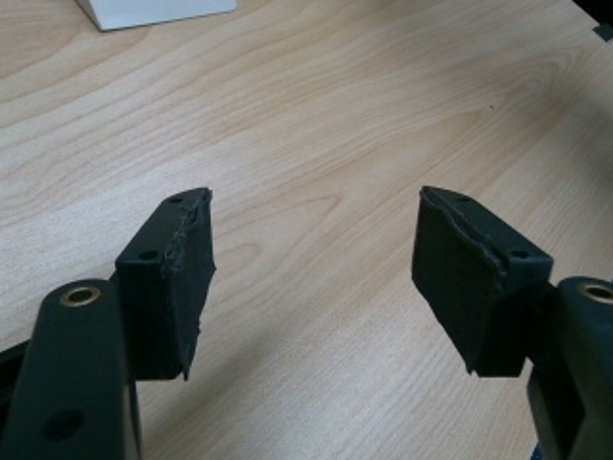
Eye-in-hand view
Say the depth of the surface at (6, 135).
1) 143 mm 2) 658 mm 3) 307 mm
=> 1)
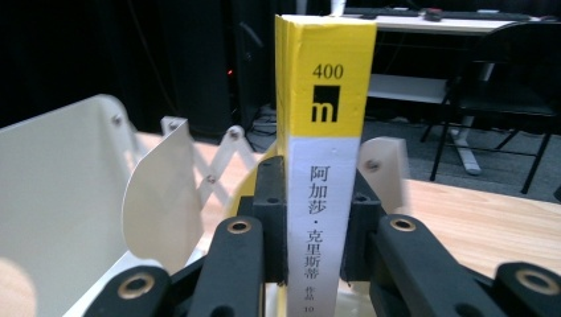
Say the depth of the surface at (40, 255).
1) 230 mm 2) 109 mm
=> 1)
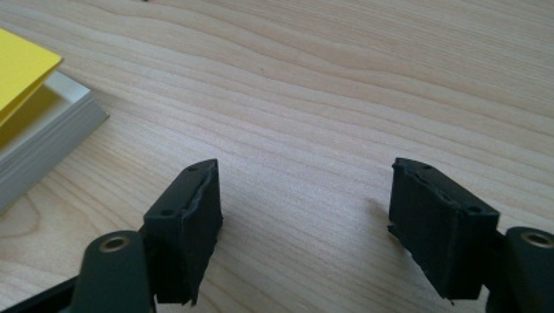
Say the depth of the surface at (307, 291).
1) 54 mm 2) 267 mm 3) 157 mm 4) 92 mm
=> 4)
